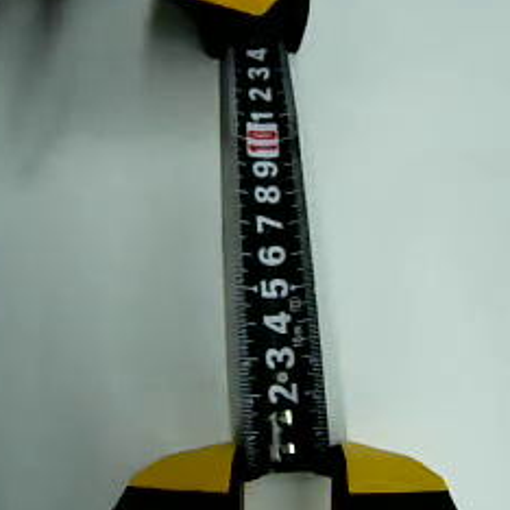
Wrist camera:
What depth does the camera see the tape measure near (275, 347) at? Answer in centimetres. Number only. 11.7
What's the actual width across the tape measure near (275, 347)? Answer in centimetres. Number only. 2.3
